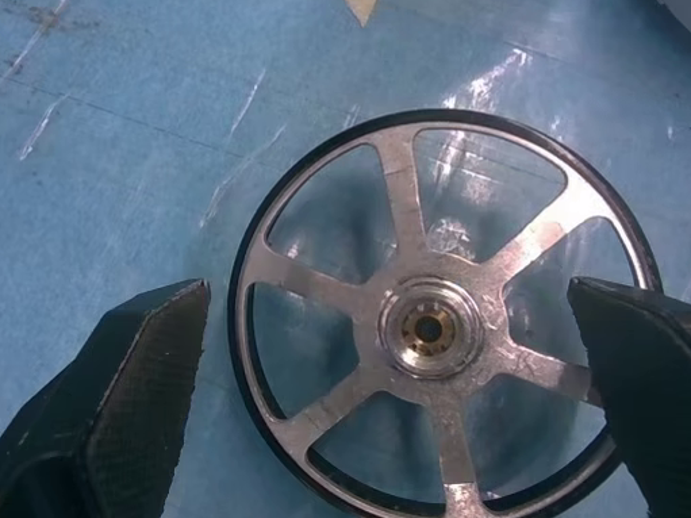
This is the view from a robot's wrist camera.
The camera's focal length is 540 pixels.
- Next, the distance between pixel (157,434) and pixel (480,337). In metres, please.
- approximately 0.059 metres
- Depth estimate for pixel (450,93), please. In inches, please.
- approximately 5.5 inches
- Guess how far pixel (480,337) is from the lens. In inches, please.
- approximately 4.0 inches
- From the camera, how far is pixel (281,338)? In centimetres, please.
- approximately 12.7 centimetres
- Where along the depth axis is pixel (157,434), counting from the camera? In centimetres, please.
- approximately 7.6 centimetres
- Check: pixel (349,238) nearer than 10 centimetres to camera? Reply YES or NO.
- NO
